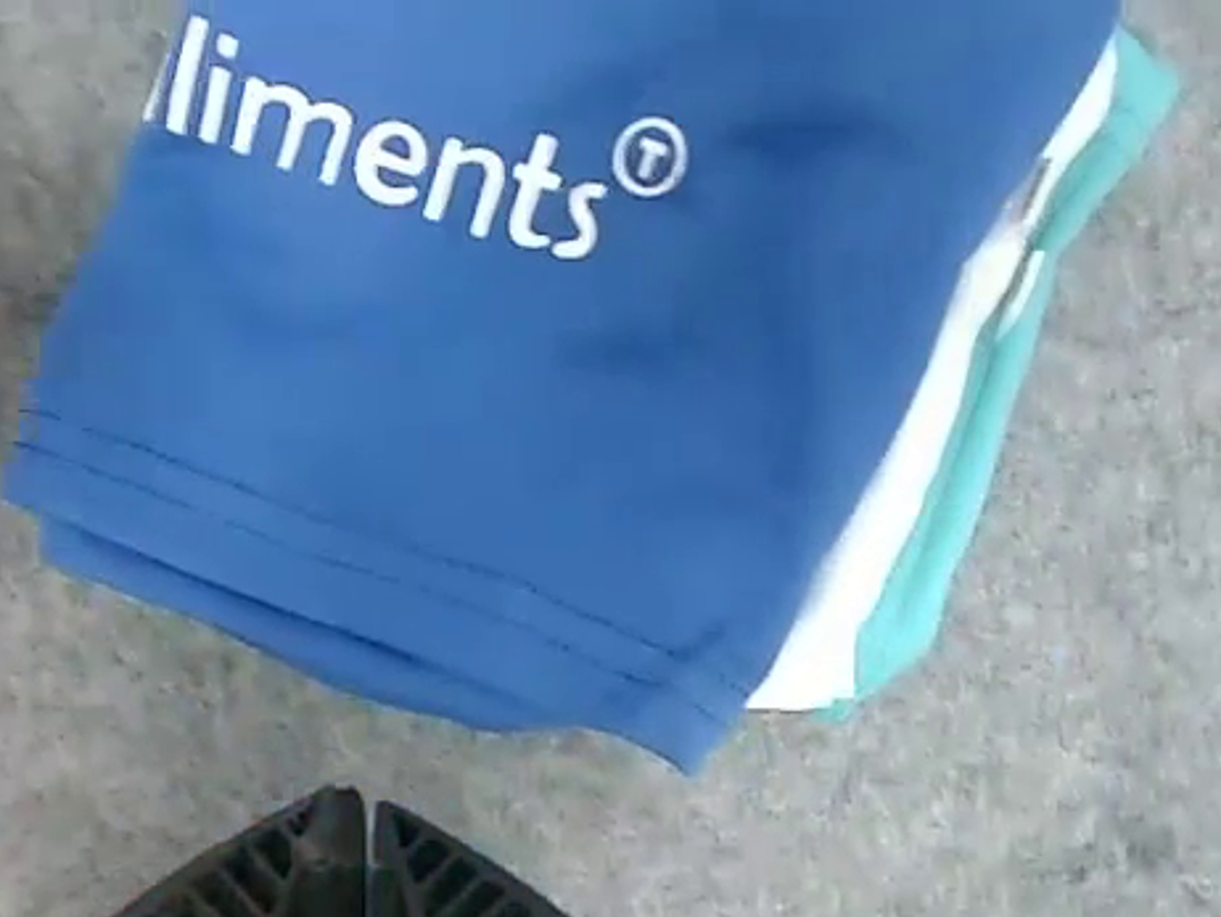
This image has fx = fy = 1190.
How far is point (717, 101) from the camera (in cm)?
19.8
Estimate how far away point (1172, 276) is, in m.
0.273
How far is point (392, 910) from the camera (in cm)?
12.2
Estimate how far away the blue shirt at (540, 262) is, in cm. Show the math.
Physical size ≈ 17.4 cm
Opposite edges: (152, 95), (994, 457)
Size in the image = √((994 − 152)² + (457 − 95)²) = 917 px
Depth = focal length × physical size ÷ size in the image = 1190 × 17.4 ÷ 917 = 22.6 cm
